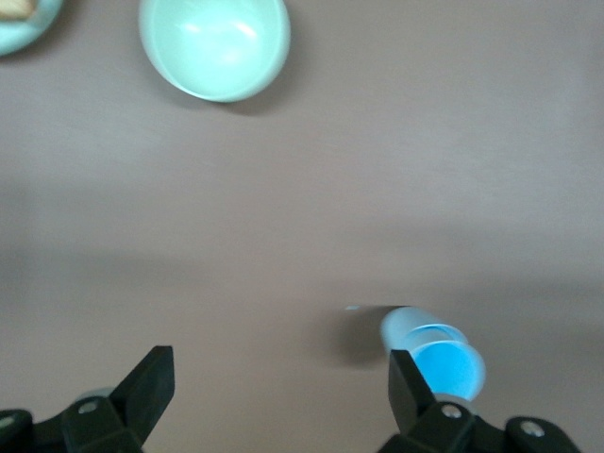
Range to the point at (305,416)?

approximately 479 mm

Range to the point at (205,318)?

approximately 450 mm

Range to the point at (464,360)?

approximately 365 mm

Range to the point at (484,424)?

approximately 107 mm

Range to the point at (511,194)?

approximately 451 mm

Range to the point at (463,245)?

approximately 457 mm

